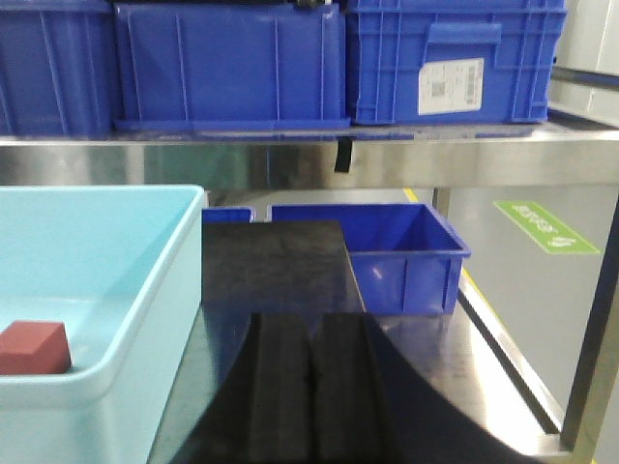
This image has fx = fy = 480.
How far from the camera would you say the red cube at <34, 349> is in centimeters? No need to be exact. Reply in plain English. Close to 29 cm.
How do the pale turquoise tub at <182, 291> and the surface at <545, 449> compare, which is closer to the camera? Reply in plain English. The pale turquoise tub at <182, 291>, it seems.
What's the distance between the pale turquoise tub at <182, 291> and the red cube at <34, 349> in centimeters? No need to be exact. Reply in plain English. 9 cm or so.
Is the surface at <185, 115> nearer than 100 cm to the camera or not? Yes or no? yes
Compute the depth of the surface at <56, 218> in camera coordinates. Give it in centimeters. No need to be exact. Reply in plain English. That's 39 cm.
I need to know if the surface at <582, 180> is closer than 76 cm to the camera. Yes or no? yes
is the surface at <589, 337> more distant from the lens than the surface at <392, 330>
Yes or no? no
